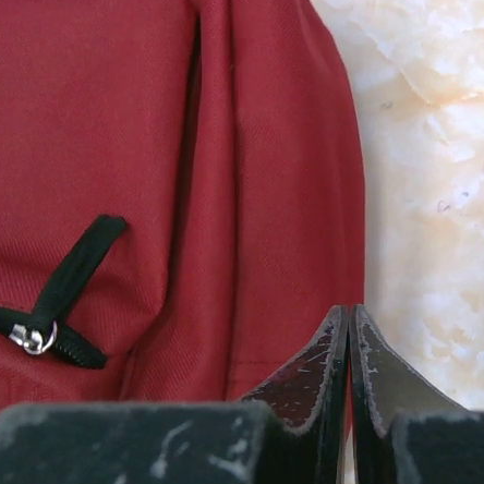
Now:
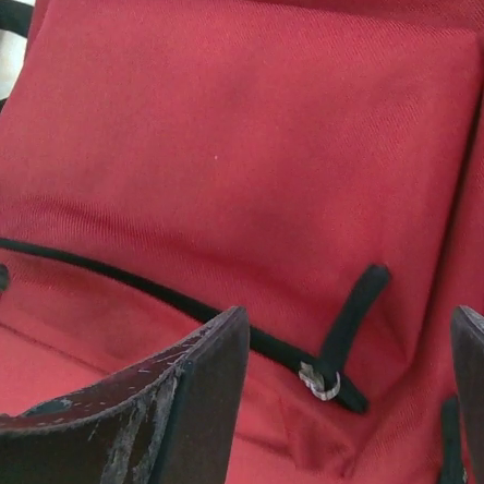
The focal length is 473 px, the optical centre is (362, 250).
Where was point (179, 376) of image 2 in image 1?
on the gripper
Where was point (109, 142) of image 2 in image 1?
out of view
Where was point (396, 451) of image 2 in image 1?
hidden
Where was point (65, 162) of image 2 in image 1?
out of view
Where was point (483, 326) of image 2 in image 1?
on the gripper
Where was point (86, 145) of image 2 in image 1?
out of view
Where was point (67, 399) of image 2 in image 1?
on the gripper
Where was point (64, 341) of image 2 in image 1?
out of view
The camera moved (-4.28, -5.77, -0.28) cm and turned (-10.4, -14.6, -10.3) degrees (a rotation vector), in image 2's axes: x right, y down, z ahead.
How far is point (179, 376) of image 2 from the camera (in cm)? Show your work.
Same point in image 1: it moves with the camera, so can't triangulate
Estimated depth ≈ 9.1 cm
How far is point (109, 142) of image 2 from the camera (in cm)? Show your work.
Same point in image 1: out of view, so can't triangulate
Estimated depth ≈ 22.9 cm
